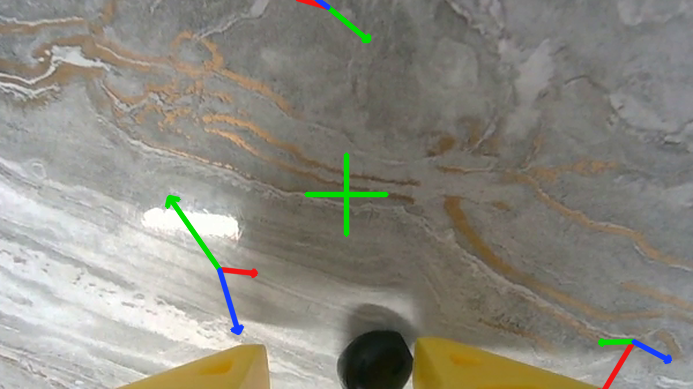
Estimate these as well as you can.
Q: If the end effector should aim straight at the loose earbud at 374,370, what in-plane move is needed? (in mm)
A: right: 7 mm / down: 4 mm
